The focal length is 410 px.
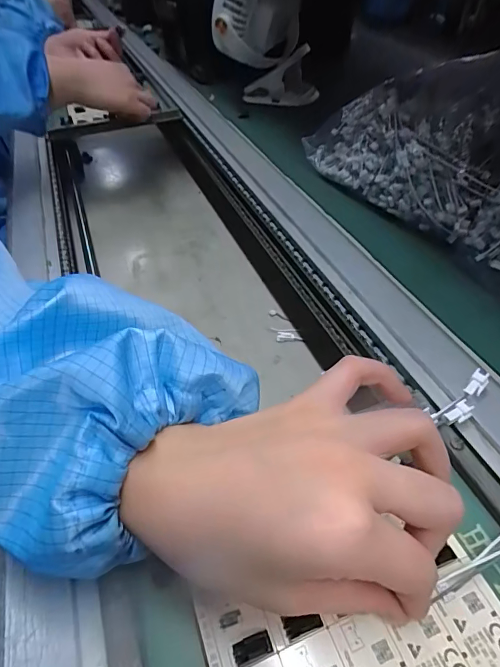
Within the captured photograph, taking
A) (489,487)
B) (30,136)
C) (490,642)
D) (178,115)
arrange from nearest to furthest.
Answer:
1. (490,642)
2. (489,487)
3. (30,136)
4. (178,115)

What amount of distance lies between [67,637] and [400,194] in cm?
40.2

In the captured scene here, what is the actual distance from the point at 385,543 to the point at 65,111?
0.712m

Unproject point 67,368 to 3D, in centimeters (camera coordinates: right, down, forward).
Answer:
(-7.0, 1.4, 16.0)

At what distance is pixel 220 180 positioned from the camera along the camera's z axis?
56.1 centimetres

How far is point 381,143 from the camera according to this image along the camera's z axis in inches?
15.91

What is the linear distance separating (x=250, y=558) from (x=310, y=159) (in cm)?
44.9

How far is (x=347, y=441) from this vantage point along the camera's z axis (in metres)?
0.163

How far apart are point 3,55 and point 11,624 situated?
20.70 inches

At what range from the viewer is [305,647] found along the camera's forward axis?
181 millimetres

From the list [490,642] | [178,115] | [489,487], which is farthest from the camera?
[178,115]

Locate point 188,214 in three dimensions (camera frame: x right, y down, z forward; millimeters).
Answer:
(-96, -184, 639)

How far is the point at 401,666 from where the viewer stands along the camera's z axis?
17.5cm

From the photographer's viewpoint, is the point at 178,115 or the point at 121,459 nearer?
the point at 121,459

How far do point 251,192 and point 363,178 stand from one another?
124mm

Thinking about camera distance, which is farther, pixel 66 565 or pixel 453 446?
pixel 453 446

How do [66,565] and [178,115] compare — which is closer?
[66,565]

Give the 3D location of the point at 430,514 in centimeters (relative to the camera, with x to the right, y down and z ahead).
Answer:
(6.8, 6.8, 15.7)

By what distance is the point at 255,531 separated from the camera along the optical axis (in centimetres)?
14.4

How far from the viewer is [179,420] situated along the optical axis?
18.7 centimetres

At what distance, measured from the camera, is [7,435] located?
6.45 inches

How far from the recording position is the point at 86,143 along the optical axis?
908 mm

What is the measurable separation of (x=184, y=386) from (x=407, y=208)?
310 mm
